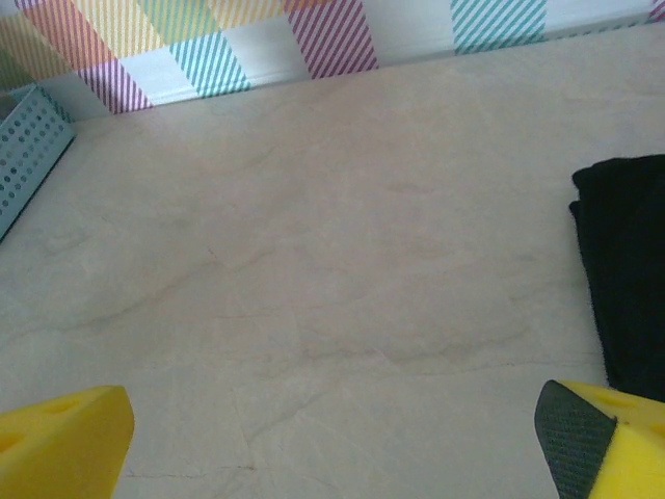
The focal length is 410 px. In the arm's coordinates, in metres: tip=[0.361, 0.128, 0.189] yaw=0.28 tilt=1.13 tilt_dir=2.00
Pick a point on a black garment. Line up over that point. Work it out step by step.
Black garment: at (619, 208)
Going straight down, the gripper lands at: (432, 495)
Gap right in the image ≈ 0.141 m
Gap up in the image ≈ 0.143 m
Image right, in the arm's axes = (cos(yaw), sin(yaw)) = (cos(0.28), sin(0.28)) = (0.961, 0.276)
Image up, in the arm's axes = (-sin(yaw), cos(yaw)) = (-0.276, 0.961)
Move = gap right × image right + gap up × image up = 0.141 × (0.961, 0.276) + 0.143 × (-0.276, 0.961) = (0.096, 0.176) m
New position = tip + move = (0.361, 0.128) + (0.096, 0.176) = (0.457, 0.304) m
Length of the move = √(0.096² + 0.176²) = 0.200 m
Lined up before the move (within 0.02 m)? 0.200 ≥ 0.02, so no
